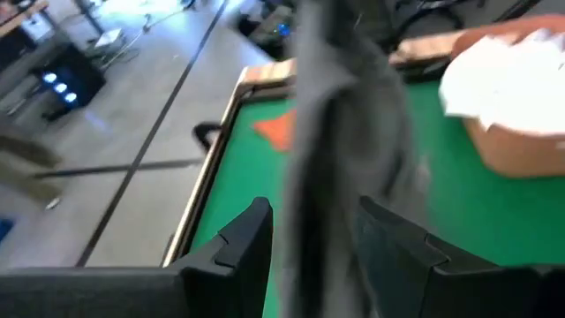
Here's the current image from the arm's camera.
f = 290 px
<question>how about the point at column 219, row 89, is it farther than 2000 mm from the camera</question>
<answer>Yes</answer>
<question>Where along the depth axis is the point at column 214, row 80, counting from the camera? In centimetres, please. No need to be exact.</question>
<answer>~259 cm</answer>
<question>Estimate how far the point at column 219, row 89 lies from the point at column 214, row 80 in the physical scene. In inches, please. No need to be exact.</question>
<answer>~7 in</answer>
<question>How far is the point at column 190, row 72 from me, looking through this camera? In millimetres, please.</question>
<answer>~2810 mm</answer>
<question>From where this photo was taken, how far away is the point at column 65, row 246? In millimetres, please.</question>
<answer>~1829 mm</answer>
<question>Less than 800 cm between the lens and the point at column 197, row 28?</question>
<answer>Yes</answer>
